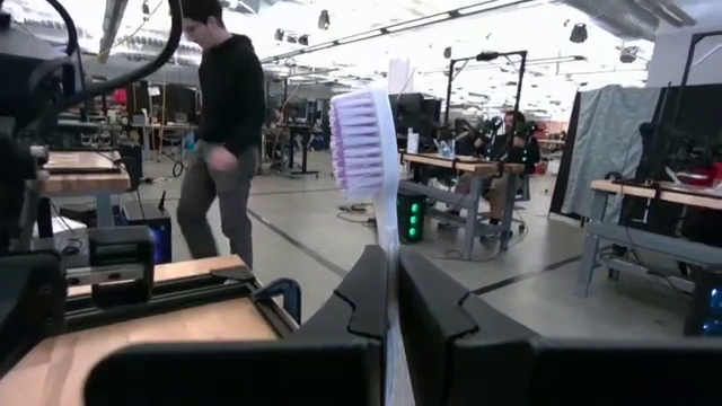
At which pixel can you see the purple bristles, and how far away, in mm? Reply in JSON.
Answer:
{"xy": [363, 134], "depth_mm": 100}

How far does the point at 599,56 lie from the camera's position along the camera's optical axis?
523.2 cm

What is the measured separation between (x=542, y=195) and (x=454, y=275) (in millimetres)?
3664

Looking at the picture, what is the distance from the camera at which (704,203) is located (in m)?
1.990

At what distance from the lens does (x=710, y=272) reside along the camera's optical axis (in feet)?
6.336

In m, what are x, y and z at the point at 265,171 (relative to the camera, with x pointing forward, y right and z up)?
(6.597, -1.685, 0.501)

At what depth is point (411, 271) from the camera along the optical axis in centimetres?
8.7

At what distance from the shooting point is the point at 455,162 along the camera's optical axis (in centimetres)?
319.6

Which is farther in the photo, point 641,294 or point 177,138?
point 177,138

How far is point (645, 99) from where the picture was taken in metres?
3.803

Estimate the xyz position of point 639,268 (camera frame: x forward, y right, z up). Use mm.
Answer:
(2506, 1935, -479)

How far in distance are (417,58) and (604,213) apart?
3892mm

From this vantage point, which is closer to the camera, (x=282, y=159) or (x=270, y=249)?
(x=270, y=249)

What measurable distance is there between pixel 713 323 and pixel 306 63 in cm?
563.6

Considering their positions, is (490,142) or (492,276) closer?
(492,276)

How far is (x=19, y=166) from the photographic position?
7.56 inches

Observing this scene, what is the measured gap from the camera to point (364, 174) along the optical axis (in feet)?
0.328

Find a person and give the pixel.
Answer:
[226,134]

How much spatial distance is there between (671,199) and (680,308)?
3.075 ft
